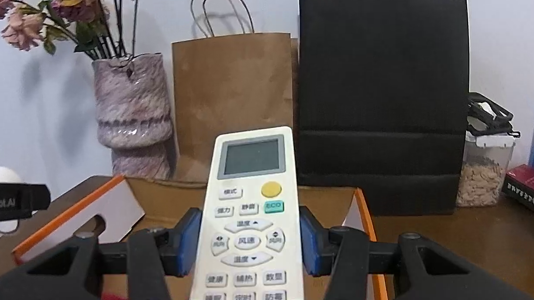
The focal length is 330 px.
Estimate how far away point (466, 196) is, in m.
0.43
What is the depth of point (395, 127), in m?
0.42
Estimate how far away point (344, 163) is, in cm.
44.8
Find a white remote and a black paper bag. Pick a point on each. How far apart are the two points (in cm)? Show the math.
White remote: at (248, 253), depth ≈ 10.8 cm
Black paper bag: at (384, 63), depth ≈ 41.0 cm
Gap across the image ≈ 23.4 cm
Depth gap = 41.0 - 10.8 = 30.2 cm
Total distance = √(gap across the image² + depth gap²) = √(23.4² + 30.2²) = 38.2 cm
